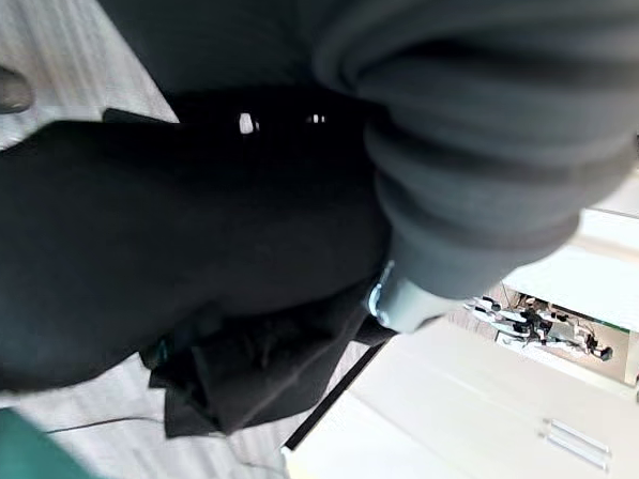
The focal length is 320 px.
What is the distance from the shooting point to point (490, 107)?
0.212 feet

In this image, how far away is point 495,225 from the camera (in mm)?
83

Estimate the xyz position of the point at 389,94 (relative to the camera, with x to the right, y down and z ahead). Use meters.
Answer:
(0.016, -0.033, 0.075)

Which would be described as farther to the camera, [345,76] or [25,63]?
[25,63]

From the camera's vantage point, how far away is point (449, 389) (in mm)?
1268

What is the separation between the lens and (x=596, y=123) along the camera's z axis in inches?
2.49

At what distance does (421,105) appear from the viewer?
71mm

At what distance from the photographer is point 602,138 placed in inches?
2.60

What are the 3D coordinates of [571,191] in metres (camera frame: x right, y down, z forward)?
(0.058, -0.011, 0.075)

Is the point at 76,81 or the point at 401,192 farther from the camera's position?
the point at 76,81

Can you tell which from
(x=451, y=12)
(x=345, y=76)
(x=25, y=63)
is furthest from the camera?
(x=25, y=63)

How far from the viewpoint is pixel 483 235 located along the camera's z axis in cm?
8.7

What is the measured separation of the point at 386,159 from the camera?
8.6cm

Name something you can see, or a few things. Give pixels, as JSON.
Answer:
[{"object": "black cloth", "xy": [184, 264]}]

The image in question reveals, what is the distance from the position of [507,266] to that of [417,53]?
2.48 inches

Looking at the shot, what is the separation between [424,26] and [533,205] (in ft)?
0.155

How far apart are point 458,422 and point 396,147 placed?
53.98 inches
